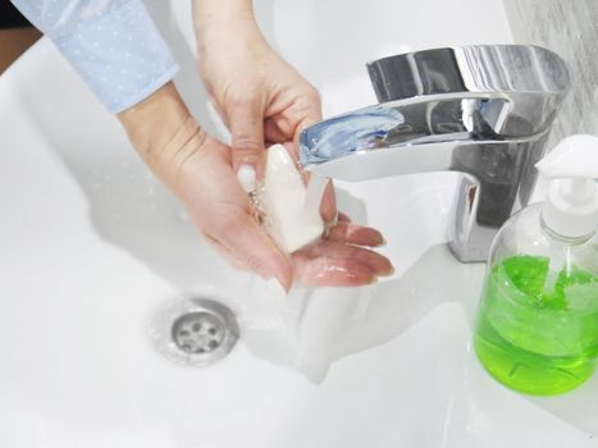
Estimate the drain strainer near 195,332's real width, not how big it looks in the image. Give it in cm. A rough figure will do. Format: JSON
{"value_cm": 7}
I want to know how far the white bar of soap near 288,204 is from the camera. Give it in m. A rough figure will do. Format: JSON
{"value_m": 0.93}
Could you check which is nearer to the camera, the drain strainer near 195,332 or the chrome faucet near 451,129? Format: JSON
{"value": "chrome faucet"}
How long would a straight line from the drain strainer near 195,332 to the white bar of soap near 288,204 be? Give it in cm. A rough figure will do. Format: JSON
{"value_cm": 15}
